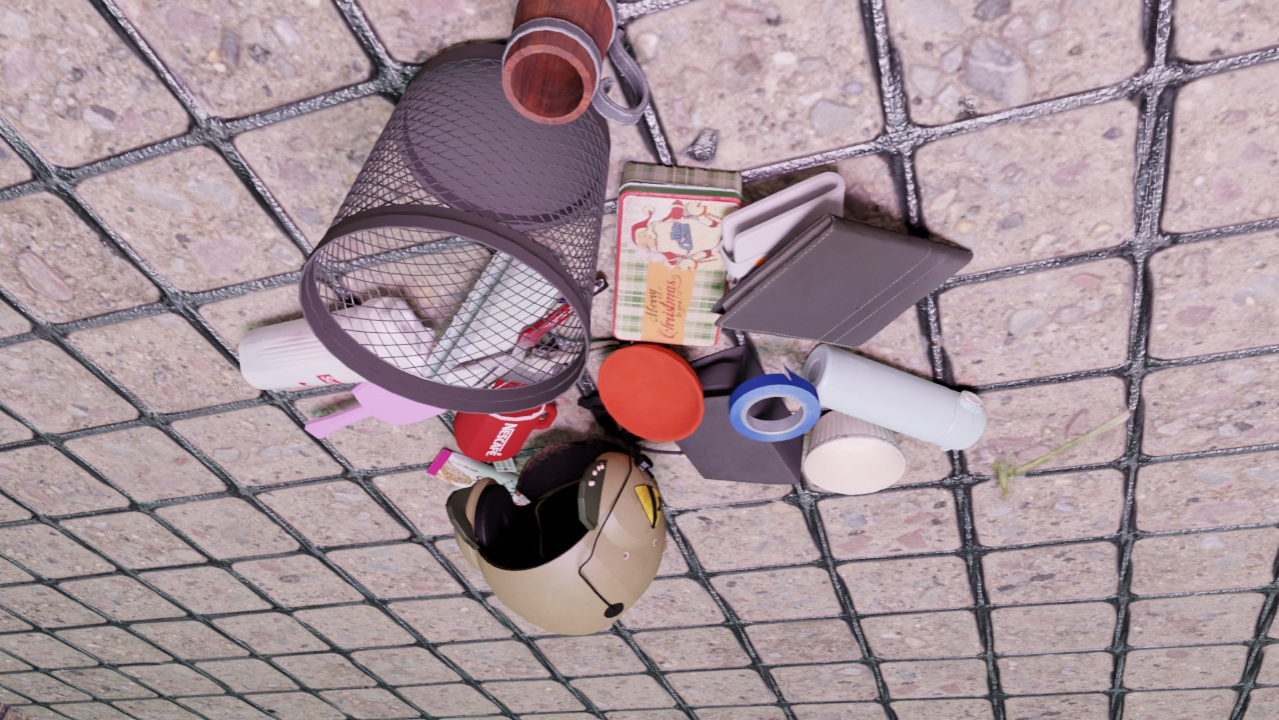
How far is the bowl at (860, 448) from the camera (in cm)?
108.5
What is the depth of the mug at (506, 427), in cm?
108.8
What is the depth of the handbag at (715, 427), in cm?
109.1
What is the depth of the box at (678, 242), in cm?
89.6
